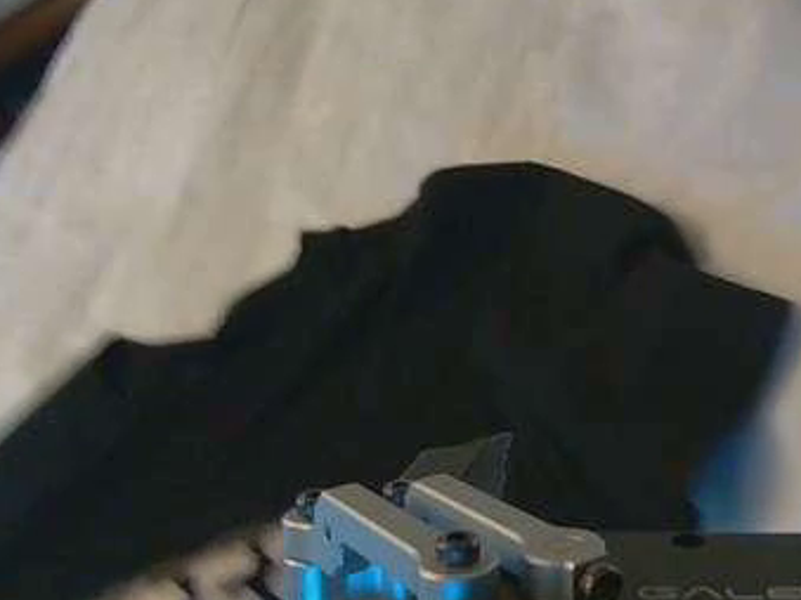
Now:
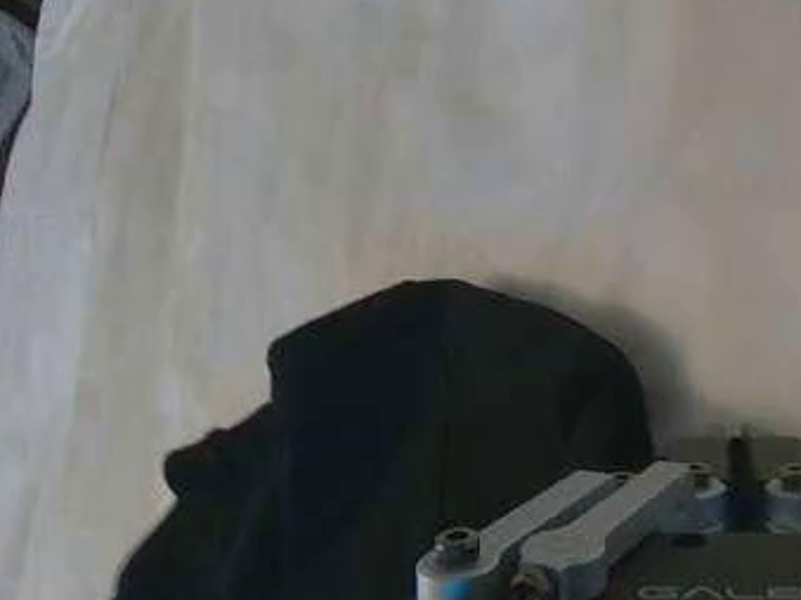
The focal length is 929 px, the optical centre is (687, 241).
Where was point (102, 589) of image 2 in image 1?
[194, 318]
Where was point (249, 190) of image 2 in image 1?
[387, 88]
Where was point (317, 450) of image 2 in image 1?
[444, 242]
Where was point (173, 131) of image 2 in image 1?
[309, 32]
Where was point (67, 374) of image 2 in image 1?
[160, 179]
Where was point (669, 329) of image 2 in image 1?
[700, 223]
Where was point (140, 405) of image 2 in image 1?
[249, 208]
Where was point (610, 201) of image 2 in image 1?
[681, 152]
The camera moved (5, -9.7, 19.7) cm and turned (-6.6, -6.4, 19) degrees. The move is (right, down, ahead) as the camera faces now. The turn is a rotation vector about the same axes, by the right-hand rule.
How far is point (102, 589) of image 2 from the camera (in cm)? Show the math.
In image 1: (194, 318)
Lens distortion: small
With the camera's turn undone = (194, 318) rotated by (6.6, 6.4, -19) degrees = (354, 342)
Shift in x = 354 - 102 = 252 px
Pixels from centre = 354 - 687 = -333 px
Depth = (focal length × move right - pixels from centre × move ahead) / shift = (929 × 5 - (-333) × 19.7) / 252 = (4645 - (-6560.1)) / 252 = 11205.1 / 252 = 44.5 cm
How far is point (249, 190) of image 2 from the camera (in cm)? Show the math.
In image 1: (387, 88)
Lens distortion: small
With the camera's turn undone = (387, 88) rotated by (6.6, 6.4, -19) degrees = (442, 73)
Shift in x = 442 - 249 = 193 px
Pixels from centre = 442 - 687 = -245 px
Depth = (focal length × move right - pixels from centre × move ahead) / shift = (929 × 5 - (-245) × 19.7) / 193 = (4645 - (-4826.5)) / 193 = 9471.5 / 193 = 49.1 cm
